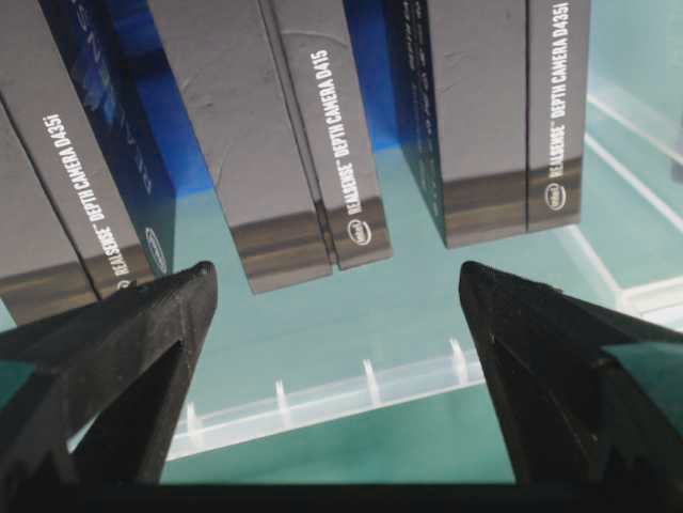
How far from the camera would you say point (517,316) is? No need to be exact. 12 cm
Estimate depth: point (301,435). No need to be exact. 47 cm
nearer the camera? point (159,457) or point (99,369) point (99,369)
Please determine how far apart point (393,385) and point (99,369) are. No need to be exact. 13 cm
Guess how far point (22,259) is from the lens. No need to be exact. 23 cm
What's the camera depth reading for point (465,40)? No need to be exact. 21 cm
